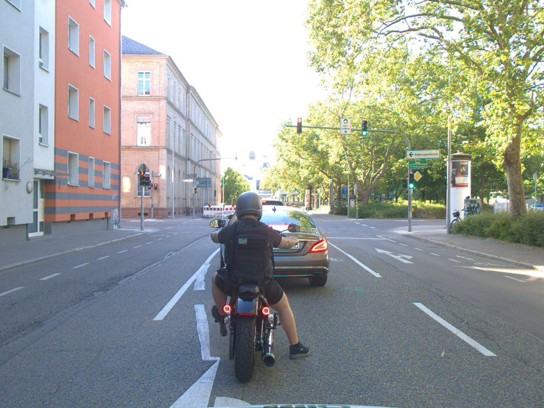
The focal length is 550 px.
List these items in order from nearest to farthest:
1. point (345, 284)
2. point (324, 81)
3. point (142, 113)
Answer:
1. point (345, 284)
2. point (324, 81)
3. point (142, 113)

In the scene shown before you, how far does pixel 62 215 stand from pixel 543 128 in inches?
770

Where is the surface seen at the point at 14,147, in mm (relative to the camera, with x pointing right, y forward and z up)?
(-8753, 18781, 1843)

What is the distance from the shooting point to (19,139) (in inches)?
735

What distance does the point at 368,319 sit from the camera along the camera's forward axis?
7.26 meters

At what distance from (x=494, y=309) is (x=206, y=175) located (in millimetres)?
70696

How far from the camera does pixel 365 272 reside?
12.2 metres

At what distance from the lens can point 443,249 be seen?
1939 cm

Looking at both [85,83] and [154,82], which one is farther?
[154,82]

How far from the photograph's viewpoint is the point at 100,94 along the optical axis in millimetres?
27671

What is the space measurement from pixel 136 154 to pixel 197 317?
42595 mm

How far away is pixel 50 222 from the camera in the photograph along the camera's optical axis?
22.0 meters

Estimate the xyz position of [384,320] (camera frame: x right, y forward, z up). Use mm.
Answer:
(1480, 7210, -1461)

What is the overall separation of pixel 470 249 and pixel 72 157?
1705 cm

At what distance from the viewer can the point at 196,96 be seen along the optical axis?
212 ft

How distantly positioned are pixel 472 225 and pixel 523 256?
320 inches

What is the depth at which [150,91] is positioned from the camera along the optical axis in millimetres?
48297

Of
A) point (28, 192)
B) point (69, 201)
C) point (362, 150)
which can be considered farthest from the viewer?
point (362, 150)

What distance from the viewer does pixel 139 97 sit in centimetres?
4830

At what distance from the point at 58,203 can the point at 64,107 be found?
381 centimetres

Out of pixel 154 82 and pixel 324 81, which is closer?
pixel 324 81

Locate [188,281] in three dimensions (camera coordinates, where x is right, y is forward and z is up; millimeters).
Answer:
(-1623, 10739, -1441)

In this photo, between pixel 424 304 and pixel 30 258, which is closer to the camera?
pixel 424 304
